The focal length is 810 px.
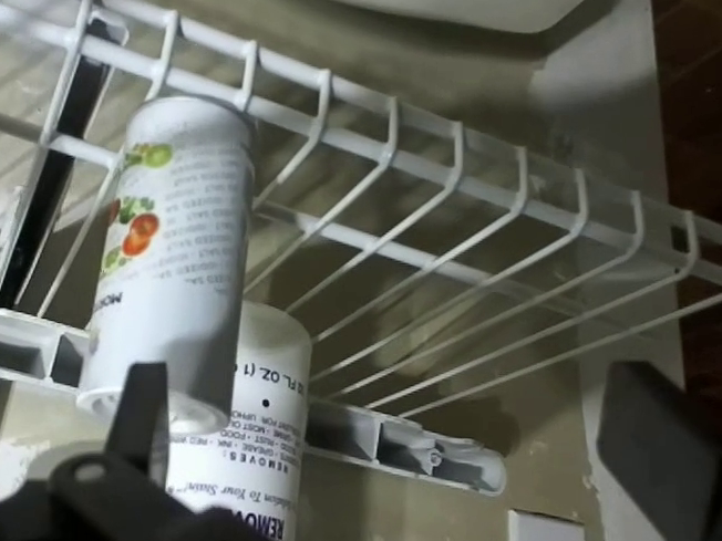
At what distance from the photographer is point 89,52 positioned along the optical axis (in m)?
0.22

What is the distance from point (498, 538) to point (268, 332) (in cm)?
36.2

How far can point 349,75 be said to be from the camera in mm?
732

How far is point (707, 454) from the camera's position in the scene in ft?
0.44

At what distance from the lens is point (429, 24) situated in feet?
2.64

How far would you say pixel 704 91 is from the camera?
1900 millimetres

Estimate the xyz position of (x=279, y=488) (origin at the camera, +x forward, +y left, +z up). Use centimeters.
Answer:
(33.9, 3.4, -9.2)

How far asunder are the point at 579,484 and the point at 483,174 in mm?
484

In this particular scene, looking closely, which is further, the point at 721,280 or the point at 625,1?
the point at 625,1

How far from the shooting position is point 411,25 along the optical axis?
0.79 meters

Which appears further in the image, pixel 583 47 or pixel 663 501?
pixel 583 47

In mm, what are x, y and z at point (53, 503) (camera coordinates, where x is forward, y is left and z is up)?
(106, 42, -32)

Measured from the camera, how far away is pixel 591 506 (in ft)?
2.30

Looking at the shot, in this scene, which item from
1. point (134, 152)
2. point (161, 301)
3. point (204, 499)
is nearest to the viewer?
point (161, 301)

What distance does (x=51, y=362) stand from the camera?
404 mm

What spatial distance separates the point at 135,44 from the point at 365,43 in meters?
0.55

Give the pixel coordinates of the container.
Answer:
(177,239)

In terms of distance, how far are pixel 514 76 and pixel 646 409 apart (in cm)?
73.2
